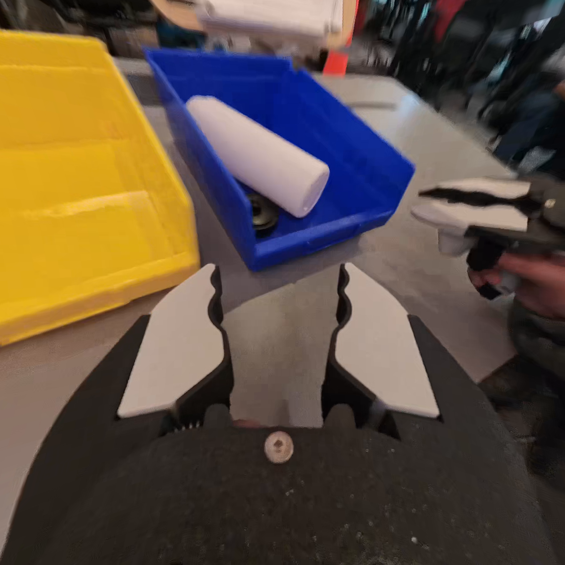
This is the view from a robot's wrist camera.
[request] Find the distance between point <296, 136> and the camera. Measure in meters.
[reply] 0.396m
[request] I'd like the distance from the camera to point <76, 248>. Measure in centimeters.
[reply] 24.1cm
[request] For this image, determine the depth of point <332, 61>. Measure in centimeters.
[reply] 165.2cm
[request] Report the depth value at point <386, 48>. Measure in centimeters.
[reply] 355.4cm
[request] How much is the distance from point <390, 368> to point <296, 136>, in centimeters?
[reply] 42.4cm
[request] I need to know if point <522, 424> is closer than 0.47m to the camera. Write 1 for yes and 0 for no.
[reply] 1
